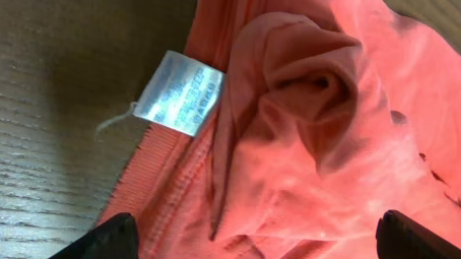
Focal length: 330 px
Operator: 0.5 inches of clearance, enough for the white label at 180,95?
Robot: no
